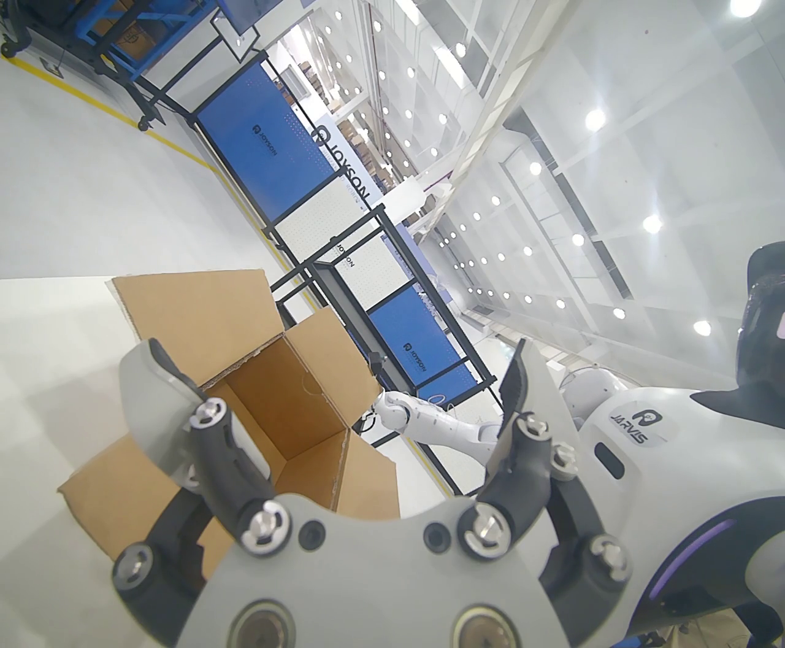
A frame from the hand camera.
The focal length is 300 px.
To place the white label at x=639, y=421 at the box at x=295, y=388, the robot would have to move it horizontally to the left in the image.
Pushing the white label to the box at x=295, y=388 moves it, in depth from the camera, farther
